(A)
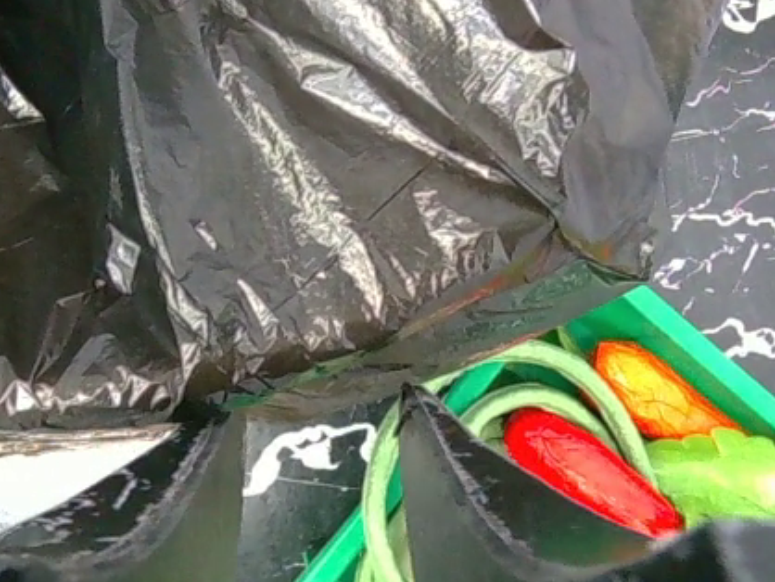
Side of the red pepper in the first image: right.
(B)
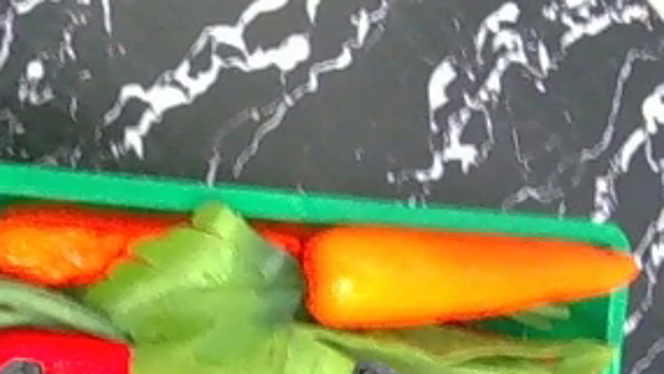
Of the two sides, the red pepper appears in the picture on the left.
